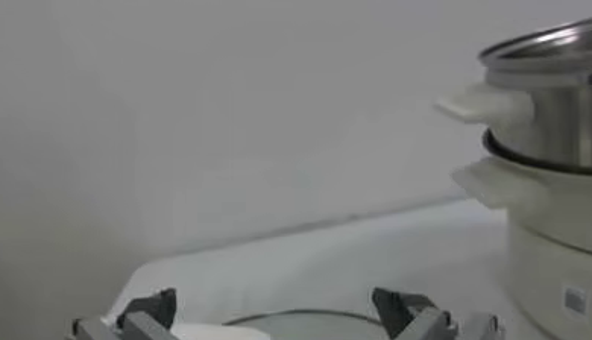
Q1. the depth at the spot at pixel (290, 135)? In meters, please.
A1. 0.711 meters

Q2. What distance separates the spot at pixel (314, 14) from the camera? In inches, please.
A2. 26.5 inches

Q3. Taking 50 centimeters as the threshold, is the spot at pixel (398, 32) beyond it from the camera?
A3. Yes

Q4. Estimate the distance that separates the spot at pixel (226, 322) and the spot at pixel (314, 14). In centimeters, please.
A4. 41.2 centimeters

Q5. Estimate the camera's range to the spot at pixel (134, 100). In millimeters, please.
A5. 694 millimeters

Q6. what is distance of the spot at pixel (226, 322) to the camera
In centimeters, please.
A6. 50.8 centimeters

